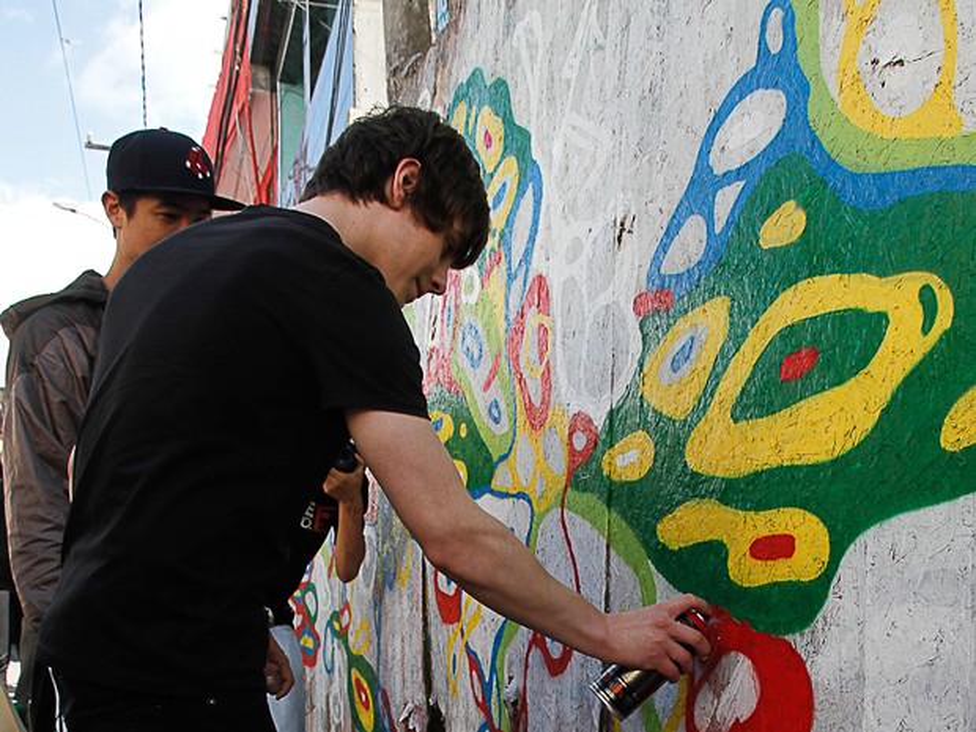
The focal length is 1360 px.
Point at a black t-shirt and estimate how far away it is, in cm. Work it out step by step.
Position in the image: (214, 443)
Edges: (115, 683), (314, 216)
Size in the image = sqrt((314 - 115)^2 + (683 - 216)^2) = 508 px
Physical size ≈ 63.4 cm
Distance = focal length * physical size / size in the image = 1360 * 63.4 / 508 = 169.7 cm
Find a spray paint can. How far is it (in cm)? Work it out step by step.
Position in the image: (636, 680)
Edges: (605, 706), (704, 616)
Size in the image = sqrt((704 - 605)^2 + (706 - 616)^2) = 134 px
Physical size ≈ 16.8 cm
Distance = focal length * physical size / size in the image = 1360 * 16.8 / 134 = 170.5 cm
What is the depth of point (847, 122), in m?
1.605
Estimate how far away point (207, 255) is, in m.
1.725
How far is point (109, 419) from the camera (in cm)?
172.6
